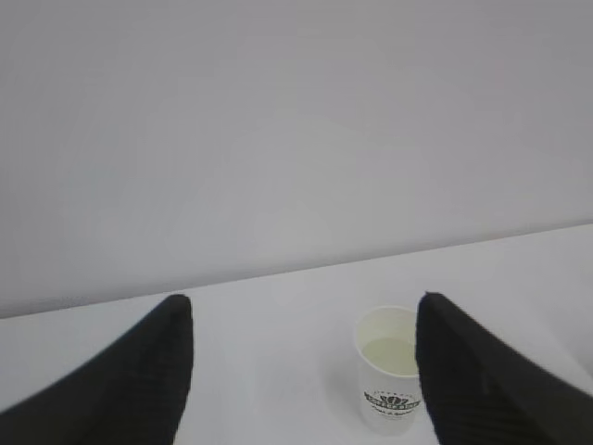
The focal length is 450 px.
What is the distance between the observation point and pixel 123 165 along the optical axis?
56.6 cm

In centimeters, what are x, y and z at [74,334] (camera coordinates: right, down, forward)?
(-28.6, 16.4, 59.3)

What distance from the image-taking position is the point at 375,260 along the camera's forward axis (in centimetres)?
71.2

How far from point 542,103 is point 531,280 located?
0.251 m

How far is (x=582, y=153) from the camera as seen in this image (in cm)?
70.5

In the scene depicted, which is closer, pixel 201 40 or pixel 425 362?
pixel 425 362

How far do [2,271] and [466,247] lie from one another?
679mm

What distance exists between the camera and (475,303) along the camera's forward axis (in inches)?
24.72

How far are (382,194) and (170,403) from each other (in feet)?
1.966

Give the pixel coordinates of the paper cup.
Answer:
(389, 370)

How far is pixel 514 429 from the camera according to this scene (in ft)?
0.235

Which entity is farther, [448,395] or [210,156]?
[210,156]

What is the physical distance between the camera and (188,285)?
2.292 feet

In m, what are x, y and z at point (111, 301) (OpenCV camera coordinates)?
(-0.261, 0.133, 0.647)

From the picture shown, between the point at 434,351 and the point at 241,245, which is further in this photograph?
the point at 241,245

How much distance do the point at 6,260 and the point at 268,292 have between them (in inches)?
13.77

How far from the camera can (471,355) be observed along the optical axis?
0.086 m

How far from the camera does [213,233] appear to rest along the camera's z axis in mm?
652
